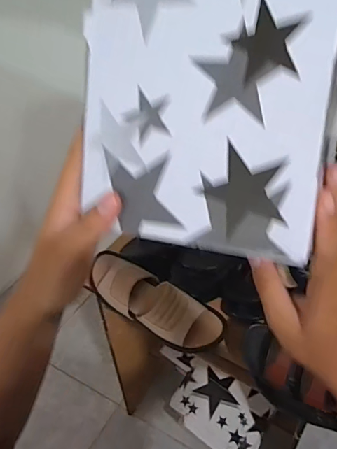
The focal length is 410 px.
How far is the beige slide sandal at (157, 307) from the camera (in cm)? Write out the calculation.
Endpoints: (92, 267), (218, 342)
Real size: about 30.7 cm
Apparent size = sqrt((218 - 92)^2 + (342 - 267)^2) = 147 px
Distance = focal length * real size / apparent size = 410 * 30.7 / 147 = 85.6 cm
